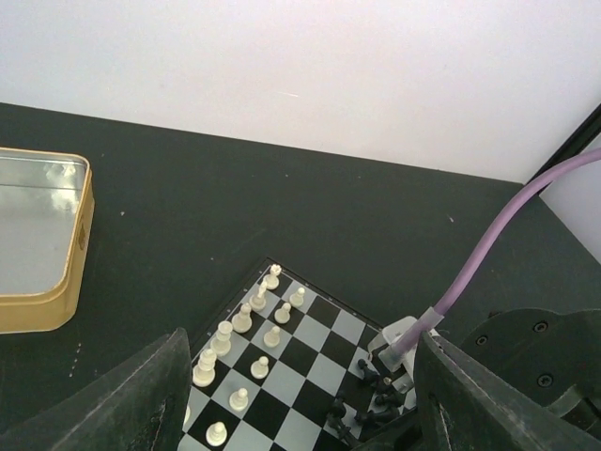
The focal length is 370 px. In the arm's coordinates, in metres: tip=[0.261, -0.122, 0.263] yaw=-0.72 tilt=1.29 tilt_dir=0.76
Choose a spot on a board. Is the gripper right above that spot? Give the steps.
Board: pixel (324, 338)
Spot straight below the gripper: below the picture
Offset right in the picture ≈ 0.096 m
Offset up in the picture ≈ 0.156 m
Picture right, in the arm's axes = (cos(yaw), sin(yaw)) = (cos(-0.72), sin(-0.72)) = (0.752, -0.659)
Picture up, in the arm's axes = (-sin(yaw), cos(yaw)) = (0.659, 0.752)
Move = offset right × picture right + offset up × picture up = 0.096 × (0.752, -0.659) + 0.156 × (0.659, 0.752) = (0.175, 0.054) m
Target = tip + move = (0.261, -0.122) + (0.175, 0.054) = (0.436, -0.068) m
Length of the move = √(0.175² + 0.054²) = 0.183 m
Lined up (within 0.02 m)? 0.183 ≥ 0.02, so no
